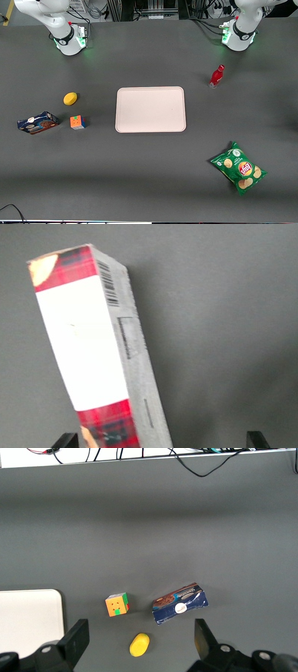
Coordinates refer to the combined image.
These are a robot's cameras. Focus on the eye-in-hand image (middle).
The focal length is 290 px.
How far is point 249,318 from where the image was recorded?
0.235m

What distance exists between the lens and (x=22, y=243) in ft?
0.903

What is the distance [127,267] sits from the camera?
25.5 cm

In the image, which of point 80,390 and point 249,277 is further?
point 249,277

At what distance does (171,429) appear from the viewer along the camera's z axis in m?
0.258

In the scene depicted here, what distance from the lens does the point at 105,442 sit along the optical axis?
0.577ft

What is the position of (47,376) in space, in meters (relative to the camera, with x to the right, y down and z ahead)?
(-0.094, 0.038, 0.280)

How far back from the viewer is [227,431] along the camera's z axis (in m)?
0.246

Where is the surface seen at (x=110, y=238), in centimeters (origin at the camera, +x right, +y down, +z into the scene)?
(-3.3, -8.5, 25.6)

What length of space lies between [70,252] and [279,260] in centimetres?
16.2

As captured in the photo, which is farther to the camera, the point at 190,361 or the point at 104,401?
the point at 190,361

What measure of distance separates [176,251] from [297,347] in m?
0.130

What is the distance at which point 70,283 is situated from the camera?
0.174 metres

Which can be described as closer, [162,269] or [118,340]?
[118,340]

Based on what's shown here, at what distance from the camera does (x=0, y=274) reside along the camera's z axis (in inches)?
11.12

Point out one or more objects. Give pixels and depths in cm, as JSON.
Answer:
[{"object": "red cookie box", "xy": [101, 381], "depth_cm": 17.7}]

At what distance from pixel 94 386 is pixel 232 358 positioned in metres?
0.122

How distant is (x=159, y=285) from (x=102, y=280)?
0.082 meters
